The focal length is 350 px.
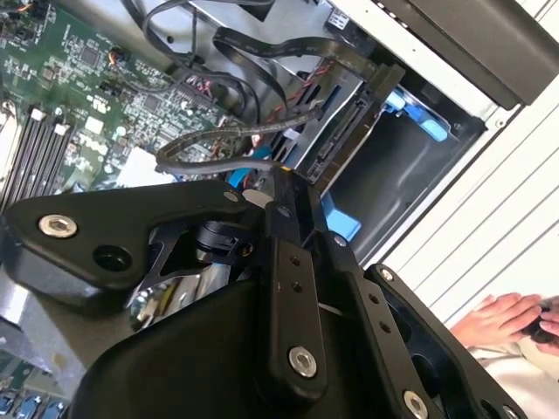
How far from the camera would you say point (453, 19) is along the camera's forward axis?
0.497ft

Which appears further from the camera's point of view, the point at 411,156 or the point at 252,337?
the point at 411,156

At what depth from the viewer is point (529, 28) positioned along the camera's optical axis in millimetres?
159

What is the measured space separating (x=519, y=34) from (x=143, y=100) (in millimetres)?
274

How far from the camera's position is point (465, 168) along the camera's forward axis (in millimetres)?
187

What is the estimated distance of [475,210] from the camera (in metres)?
0.386

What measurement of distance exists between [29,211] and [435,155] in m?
0.205

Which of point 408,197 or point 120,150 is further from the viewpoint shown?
point 120,150

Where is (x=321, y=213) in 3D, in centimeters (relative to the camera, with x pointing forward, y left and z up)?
(14.4, -1.8, -0.2)

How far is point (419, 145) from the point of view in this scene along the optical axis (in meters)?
0.230

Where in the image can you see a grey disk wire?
(210, 166)

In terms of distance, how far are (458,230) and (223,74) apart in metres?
0.309

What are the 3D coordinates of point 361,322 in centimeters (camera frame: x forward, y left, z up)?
(8.5, -2.1, -2.8)

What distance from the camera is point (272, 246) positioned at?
0.096 meters

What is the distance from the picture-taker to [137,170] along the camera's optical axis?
0.328 meters

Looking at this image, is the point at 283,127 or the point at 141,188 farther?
the point at 283,127

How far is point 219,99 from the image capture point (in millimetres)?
311

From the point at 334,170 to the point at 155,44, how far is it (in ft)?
0.657
